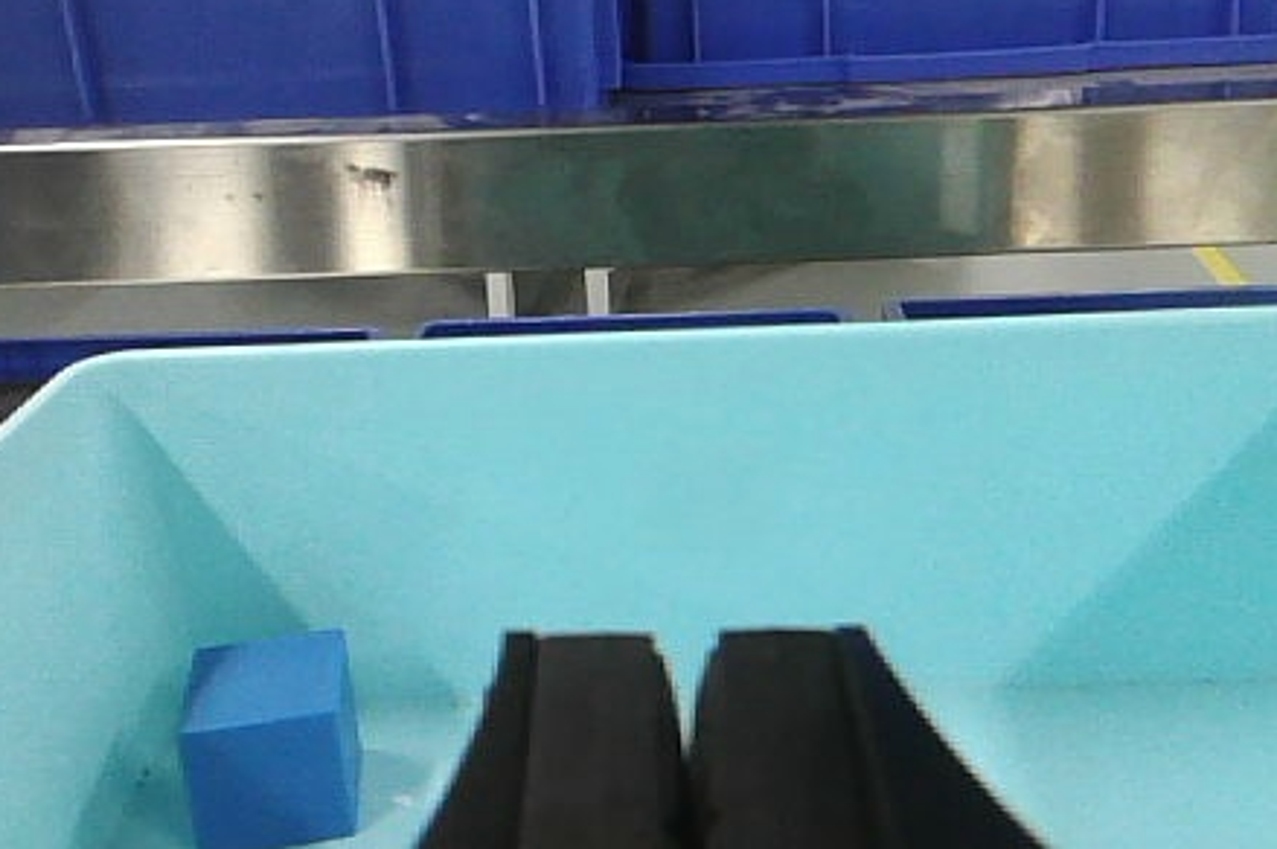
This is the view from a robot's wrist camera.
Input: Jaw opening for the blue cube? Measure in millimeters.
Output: 37 millimeters
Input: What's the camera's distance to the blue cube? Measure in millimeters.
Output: 317 millimeters
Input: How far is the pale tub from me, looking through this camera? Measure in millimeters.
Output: 350 millimeters
